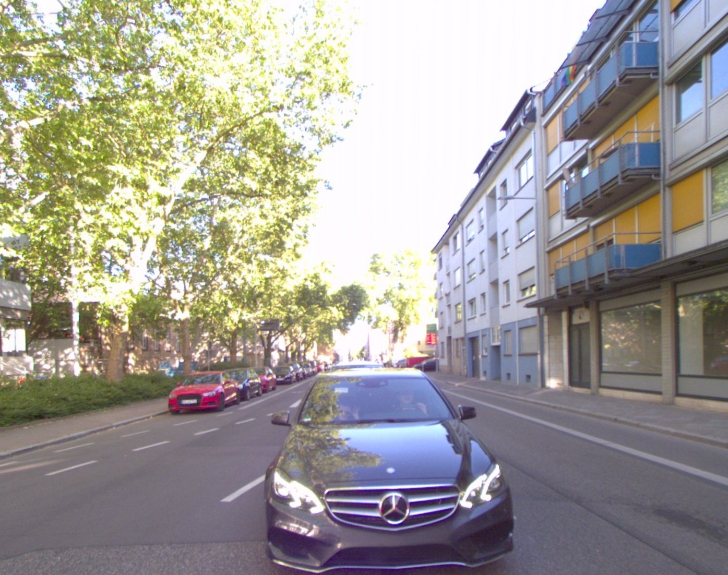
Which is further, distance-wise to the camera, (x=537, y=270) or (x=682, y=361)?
(x=537, y=270)

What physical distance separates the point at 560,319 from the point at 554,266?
2.28 meters

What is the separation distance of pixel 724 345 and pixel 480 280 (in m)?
16.7

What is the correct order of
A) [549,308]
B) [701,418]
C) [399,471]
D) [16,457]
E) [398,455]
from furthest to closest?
[549,308] > [701,418] > [16,457] > [398,455] > [399,471]

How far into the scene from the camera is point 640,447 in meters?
8.62

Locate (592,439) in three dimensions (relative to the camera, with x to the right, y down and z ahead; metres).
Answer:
(4.68, 3.15, 9.58)

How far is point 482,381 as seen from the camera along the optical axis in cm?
2978

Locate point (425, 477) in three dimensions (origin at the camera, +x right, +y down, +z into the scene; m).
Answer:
(0.44, 1.36, 3.25)

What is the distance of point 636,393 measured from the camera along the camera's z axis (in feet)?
48.3

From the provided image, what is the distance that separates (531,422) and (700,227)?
6.38 meters

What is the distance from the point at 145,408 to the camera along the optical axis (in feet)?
57.5

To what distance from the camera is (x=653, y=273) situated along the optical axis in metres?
12.6

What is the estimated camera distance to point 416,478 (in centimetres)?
314

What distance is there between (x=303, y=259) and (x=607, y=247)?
20.5 m

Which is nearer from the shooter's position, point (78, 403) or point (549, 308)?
point (78, 403)

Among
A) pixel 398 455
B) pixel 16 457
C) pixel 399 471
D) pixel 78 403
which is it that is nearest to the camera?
pixel 399 471

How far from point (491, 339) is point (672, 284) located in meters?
17.2

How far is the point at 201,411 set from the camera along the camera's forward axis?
15126 millimetres

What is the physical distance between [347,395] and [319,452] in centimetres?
96

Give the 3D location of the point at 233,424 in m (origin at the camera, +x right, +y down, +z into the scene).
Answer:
(-3.72, 3.86, 12.84)

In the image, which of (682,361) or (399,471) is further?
(682,361)

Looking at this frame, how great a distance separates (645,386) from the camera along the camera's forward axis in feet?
46.8

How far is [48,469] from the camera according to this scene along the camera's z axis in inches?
304
